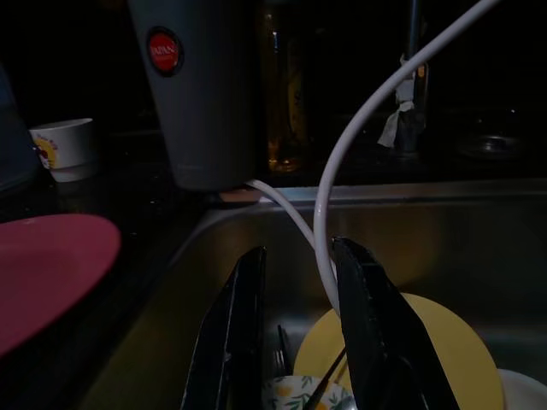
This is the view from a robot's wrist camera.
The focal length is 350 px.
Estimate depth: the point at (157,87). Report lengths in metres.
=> It's 0.367 m away.
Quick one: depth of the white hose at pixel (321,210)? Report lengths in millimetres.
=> It's roughly 276 mm from the lens.
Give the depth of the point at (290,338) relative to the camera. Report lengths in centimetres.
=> Close to 43.4 cm.
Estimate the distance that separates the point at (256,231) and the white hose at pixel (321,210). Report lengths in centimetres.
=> I'd say 14.7 cm.
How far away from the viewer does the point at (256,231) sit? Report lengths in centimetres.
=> It's 40.8 cm away.
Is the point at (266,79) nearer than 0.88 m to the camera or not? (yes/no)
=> yes
